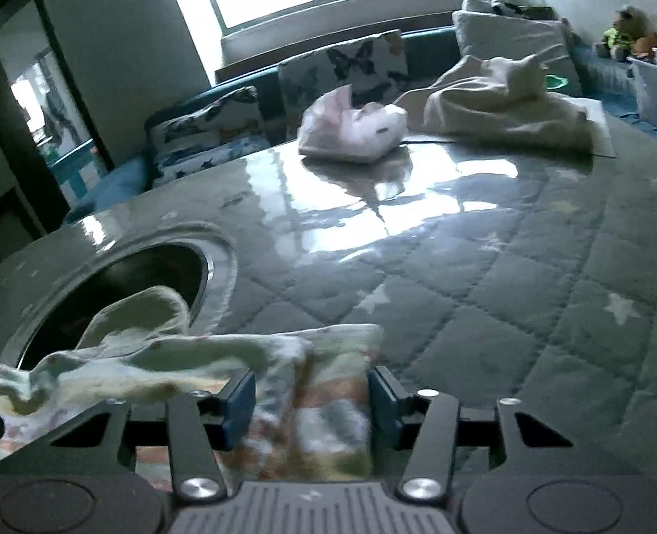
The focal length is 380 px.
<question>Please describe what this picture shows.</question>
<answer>A black gripper is positioned over a multicoloured cloth on a shiny, star-patterned grey surface, with a plastic bag, a pale cloth and a blue sofa with patterned cushions beyond it.</answer>
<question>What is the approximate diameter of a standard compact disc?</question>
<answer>About 12 centimetres</answer>
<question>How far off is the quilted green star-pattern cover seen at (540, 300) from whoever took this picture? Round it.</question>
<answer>0.2 m.</answer>
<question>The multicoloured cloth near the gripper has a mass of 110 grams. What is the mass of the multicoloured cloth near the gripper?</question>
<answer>The multicoloured cloth has a mass of 110 grams.</answer>
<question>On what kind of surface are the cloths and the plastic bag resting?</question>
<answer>They are resting on a glossy grey surface with a quilted pattern and pale stars.</answer>
